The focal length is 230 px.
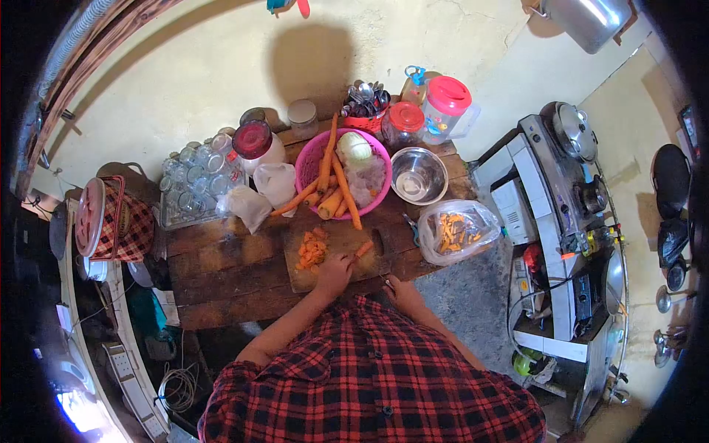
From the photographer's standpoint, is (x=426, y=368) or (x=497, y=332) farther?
(x=497, y=332)

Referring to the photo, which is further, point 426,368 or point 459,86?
point 459,86

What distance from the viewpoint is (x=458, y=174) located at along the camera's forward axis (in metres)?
0.721

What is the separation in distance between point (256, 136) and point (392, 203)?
42.5 cm

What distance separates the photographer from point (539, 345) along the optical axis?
1054mm

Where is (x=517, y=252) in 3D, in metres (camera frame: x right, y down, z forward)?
(1.275, 0.294, 1.492)

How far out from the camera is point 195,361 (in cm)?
106.5

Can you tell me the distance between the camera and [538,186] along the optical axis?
1.007 m

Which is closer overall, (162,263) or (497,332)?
(162,263)

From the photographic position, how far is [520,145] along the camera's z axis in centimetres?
110.2

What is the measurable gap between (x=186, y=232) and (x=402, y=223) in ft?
2.358

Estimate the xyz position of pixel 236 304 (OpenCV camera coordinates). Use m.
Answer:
(-0.368, 0.267, 0.577)

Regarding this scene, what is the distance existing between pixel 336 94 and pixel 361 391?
2.386 feet

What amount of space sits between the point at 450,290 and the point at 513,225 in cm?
70.3

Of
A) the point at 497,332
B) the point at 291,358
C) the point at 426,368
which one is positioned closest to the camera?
the point at 426,368

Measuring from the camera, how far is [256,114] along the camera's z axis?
0.570 meters

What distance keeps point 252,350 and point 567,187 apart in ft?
4.921

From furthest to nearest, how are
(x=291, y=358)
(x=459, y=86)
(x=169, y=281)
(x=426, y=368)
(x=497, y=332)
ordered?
(x=497, y=332)
(x=169, y=281)
(x=459, y=86)
(x=291, y=358)
(x=426, y=368)

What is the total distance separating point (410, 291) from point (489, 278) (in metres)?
1.311

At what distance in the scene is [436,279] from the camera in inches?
56.88

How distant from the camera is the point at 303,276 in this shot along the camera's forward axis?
584 mm

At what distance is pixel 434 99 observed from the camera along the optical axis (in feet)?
1.791

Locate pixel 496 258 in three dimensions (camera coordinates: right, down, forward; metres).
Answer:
(1.071, 0.331, 1.519)
